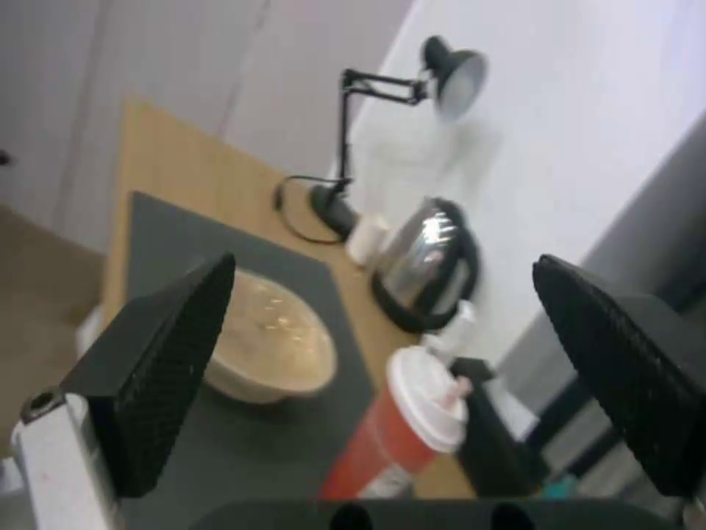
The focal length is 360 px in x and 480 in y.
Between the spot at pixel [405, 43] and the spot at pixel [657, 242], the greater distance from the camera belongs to the spot at pixel [405, 43].
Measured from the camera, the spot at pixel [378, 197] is 45.4 inches away.
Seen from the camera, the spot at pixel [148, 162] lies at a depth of 24.5 inches.
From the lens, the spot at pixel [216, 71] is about 46.8 inches away.
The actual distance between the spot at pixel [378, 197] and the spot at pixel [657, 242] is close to 27.7 inches.
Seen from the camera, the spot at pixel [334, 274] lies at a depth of 31.3 inches.
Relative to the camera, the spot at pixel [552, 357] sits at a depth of 31.0 inches.
